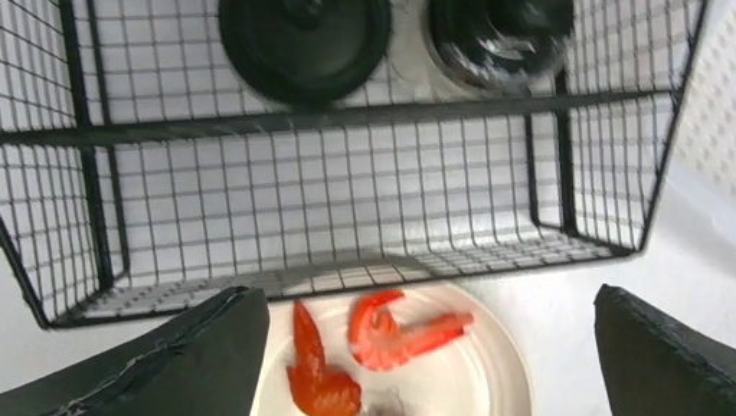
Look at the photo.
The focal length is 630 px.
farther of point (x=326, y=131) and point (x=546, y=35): point (x=326, y=131)
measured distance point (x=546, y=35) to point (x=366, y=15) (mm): 66
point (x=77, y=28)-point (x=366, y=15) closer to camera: point (x=366, y=15)
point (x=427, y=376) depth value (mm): 388
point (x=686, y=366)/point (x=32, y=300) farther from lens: point (x=32, y=300)
